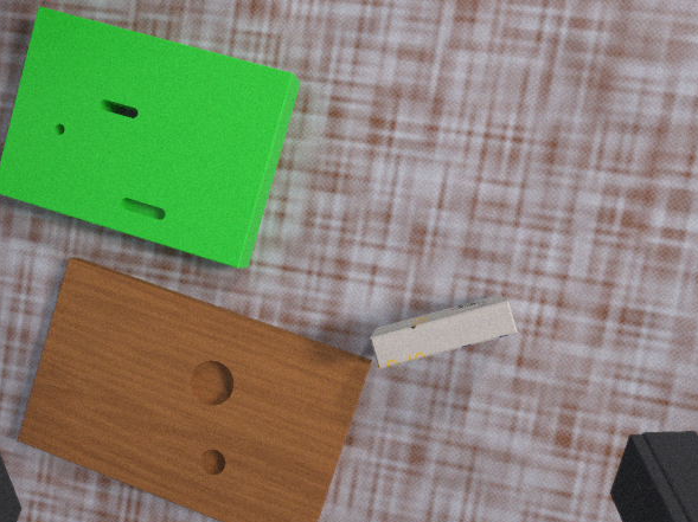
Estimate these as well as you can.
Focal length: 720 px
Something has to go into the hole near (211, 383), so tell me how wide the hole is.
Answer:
approximately 0.023 m
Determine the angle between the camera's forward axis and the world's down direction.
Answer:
approximately 7 deg
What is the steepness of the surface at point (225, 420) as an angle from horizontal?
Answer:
approximately 0 deg
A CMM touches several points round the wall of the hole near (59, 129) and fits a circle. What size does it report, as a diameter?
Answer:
approximately 0.005 m
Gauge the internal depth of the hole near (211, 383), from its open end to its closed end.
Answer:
approximately 0.007 m
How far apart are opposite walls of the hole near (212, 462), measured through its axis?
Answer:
approximately 0.013 m
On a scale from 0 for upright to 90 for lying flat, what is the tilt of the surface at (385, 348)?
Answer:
approximately 90 deg
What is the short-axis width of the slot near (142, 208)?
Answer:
approximately 0.006 m
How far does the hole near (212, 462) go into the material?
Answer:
approximately 0.006 m
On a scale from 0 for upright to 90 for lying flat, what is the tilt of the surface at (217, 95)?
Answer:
approximately 90 deg
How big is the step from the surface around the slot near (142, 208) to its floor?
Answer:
approximately 0.006 m
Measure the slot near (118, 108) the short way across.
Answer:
approximately 0.005 m
